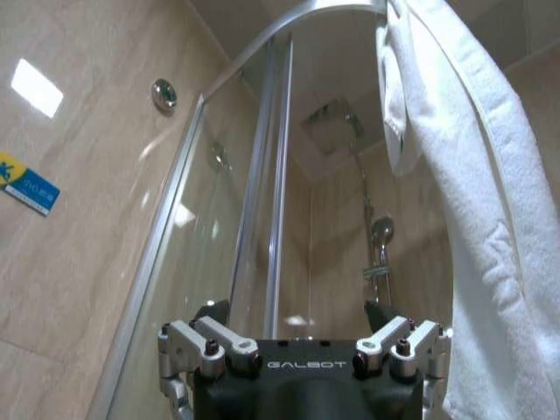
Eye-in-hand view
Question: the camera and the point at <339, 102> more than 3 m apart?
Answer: no

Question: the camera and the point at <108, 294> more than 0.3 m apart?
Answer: yes

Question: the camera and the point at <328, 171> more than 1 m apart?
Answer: yes

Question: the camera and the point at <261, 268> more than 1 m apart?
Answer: no

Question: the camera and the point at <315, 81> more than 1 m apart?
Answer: yes

